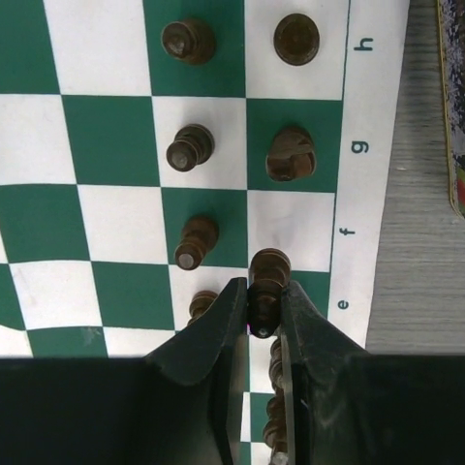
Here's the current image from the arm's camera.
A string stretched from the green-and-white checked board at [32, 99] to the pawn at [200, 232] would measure 8.5 cm.
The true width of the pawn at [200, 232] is 1.2 cm.
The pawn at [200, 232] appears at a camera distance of 17.4 cm.
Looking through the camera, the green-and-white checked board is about 16.6 cm away.
